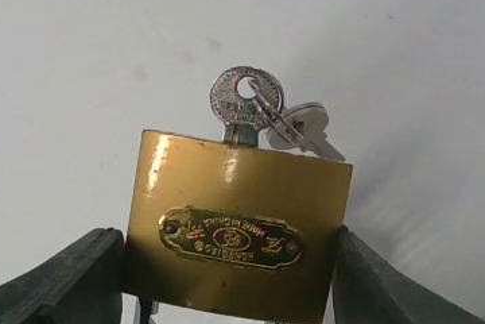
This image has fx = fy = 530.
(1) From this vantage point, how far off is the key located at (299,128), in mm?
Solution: 146 mm.
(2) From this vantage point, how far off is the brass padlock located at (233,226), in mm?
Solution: 134 mm.
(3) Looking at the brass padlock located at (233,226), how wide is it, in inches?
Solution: 2.1 in.
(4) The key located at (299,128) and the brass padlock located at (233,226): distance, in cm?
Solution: 3.4 cm.
